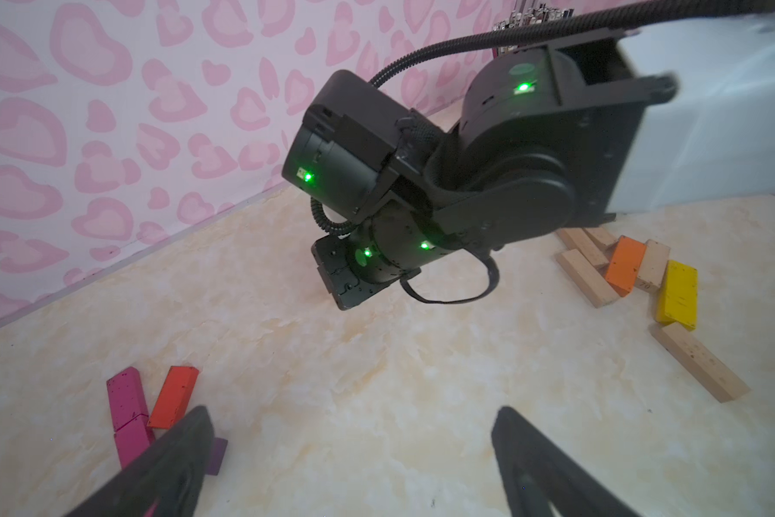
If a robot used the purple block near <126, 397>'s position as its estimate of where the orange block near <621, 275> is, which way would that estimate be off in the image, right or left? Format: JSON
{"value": "left"}
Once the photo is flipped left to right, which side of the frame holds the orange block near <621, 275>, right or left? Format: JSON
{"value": "left"}
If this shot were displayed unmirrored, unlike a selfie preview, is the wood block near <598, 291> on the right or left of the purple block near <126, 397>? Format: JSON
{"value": "right"}
